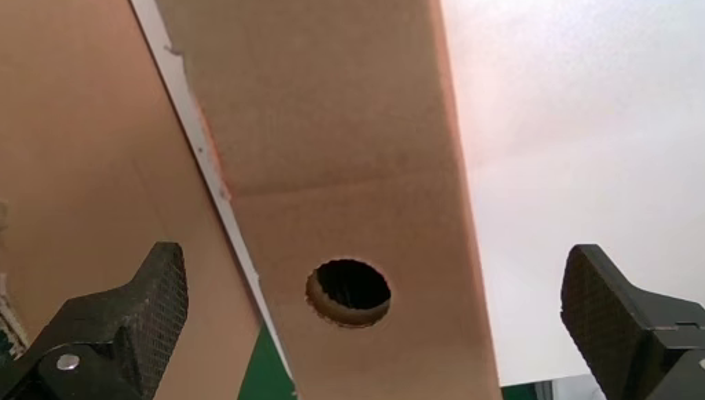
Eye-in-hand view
**Question:** Work out how far the bench @ (693, 101) is from the camera's viewpoint. [millimetres] Number only.
**Answer:** 373

**Question:** Work out how far the small box @ (332, 101) is from the camera's viewpoint. [millimetres] Number only.
**Answer:** 125

**Question:** Work out how far the surface at (603, 312) is from the camera's viewpoint. [millimetres] Number only.
**Answer:** 137

**Question:** Work out how far the surface at (460, 272) is from the camera's viewpoint. [millimetres] Number only.
**Answer:** 143

**Question:** Work out how far the surface at (377, 109) is from the camera's viewpoint. [millimetres] Number only.
**Answer:** 125

**Question:** Work out how far the surface at (39, 102) is from the camera's viewpoint. [millimetres] Number only.
**Answer:** 272

**Question:** What depth does the camera see the surface at (613, 235) at, in millimetres? Number only.
**Answer:** 427

**Question:** how much behind the surface at (698, 97) is the surface at (518, 239)
[millimetres] Number only.
**Answer:** 62

